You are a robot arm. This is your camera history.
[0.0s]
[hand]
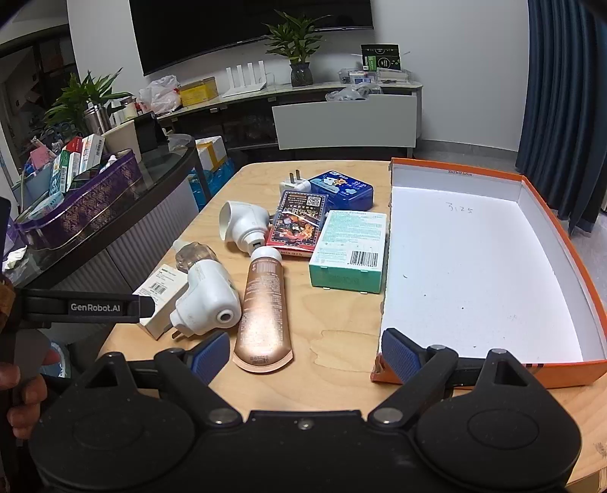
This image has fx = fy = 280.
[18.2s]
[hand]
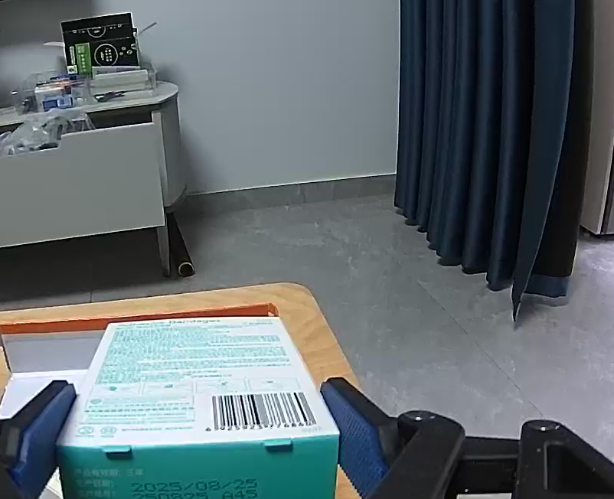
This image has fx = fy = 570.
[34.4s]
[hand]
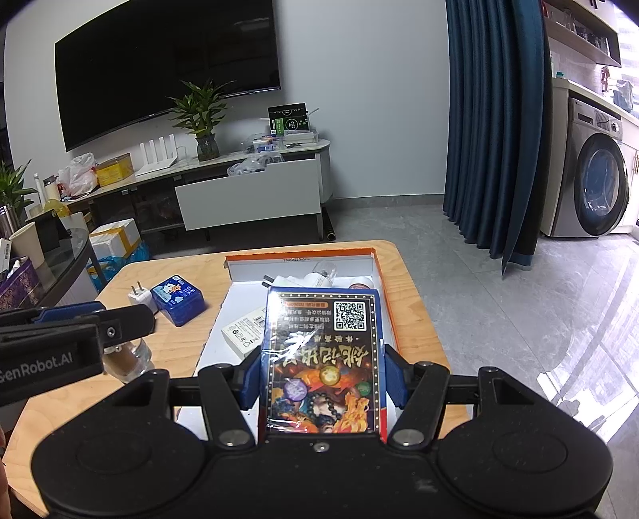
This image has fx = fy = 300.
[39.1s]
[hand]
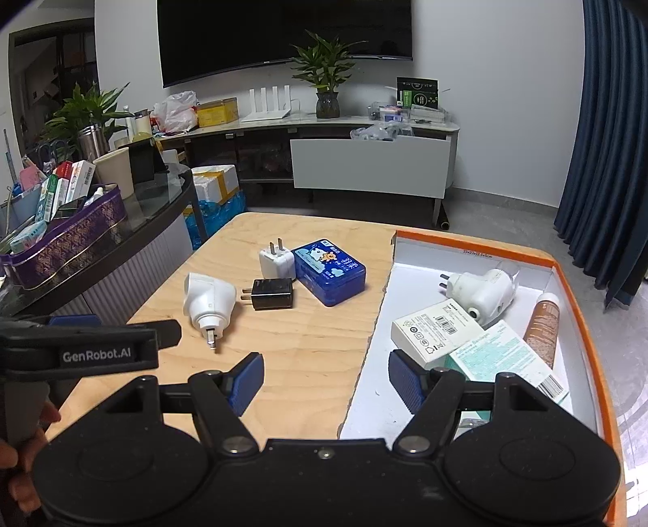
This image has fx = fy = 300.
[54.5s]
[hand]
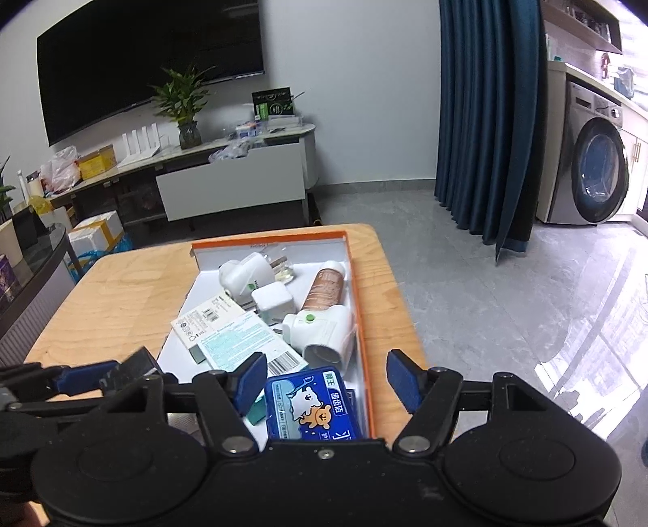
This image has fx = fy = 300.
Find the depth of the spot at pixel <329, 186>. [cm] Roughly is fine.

166 centimeters

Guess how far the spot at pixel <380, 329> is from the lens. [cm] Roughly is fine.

33 centimeters

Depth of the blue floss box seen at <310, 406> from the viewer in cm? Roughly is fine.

20 centimeters

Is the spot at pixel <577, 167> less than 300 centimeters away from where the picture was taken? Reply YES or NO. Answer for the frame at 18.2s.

YES

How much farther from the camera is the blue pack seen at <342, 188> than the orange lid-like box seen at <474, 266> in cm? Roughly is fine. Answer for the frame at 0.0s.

10 centimeters

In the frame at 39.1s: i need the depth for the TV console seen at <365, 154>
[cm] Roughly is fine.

104 centimeters

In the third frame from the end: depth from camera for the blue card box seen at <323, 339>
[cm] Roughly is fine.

13 centimeters

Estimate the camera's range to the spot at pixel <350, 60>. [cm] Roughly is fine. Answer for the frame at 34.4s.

121 centimeters

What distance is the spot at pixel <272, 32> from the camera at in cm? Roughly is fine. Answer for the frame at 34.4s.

106 centimeters

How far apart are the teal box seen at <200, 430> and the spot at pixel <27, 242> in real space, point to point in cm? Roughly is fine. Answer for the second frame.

118 centimeters

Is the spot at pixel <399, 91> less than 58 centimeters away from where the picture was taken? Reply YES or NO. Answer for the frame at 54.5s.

NO

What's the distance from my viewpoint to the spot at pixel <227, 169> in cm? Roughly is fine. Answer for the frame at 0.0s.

132 centimeters

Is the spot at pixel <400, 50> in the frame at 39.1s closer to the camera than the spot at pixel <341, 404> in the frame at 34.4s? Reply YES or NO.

NO

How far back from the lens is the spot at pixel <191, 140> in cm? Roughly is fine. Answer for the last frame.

118 centimeters

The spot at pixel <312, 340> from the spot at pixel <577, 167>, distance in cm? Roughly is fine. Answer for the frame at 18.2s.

86 centimeters

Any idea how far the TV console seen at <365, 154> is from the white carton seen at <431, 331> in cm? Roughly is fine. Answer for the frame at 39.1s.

93 centimeters

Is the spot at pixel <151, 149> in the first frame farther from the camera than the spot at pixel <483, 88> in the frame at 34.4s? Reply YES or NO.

NO

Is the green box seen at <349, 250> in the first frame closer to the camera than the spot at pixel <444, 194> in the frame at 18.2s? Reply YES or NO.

YES

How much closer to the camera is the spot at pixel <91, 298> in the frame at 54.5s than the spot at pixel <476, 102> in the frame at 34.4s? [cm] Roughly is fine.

59 centimeters

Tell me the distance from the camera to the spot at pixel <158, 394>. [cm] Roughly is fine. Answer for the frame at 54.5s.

7 centimeters

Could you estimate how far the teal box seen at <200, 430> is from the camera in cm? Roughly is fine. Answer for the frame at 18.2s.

12 centimeters

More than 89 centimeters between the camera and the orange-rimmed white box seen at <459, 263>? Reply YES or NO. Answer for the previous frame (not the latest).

NO

